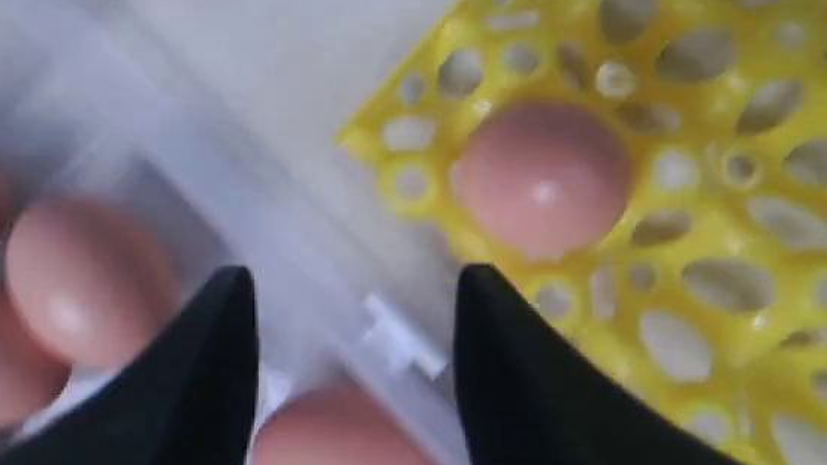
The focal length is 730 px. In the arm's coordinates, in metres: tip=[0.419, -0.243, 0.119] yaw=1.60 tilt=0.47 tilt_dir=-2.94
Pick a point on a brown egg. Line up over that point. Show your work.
Brown egg: at (90, 278)
Spot straight below the gripper: (382, 261)
Error right in the picture ≈ -0.079 m
Error up in the picture ≈ -0.003 m
Picture right, in the arm's axes = (cos(yaw), sin(yaw)) = (cos(1.60), sin(1.60)) = (-0.029, 1.000)
Picture up, in the arm's axes = (-sin(yaw), cos(yaw)) = (-1.000, -0.029)
Move = error right · picture right + error up · picture up = -0.079 · (-0.029, 1.000) + (-0.003) · (-1.000, -0.029) = (0.005, -0.079) m
Target = tip + move = (0.419, -0.243) + (0.005, -0.079) = (0.424, -0.322) m
Distance to move = √(0.005² + (-0.079)²) = 0.079 m
Lined up to begin with (within 0.02 m)? 0.079 ≥ 0.02, so no
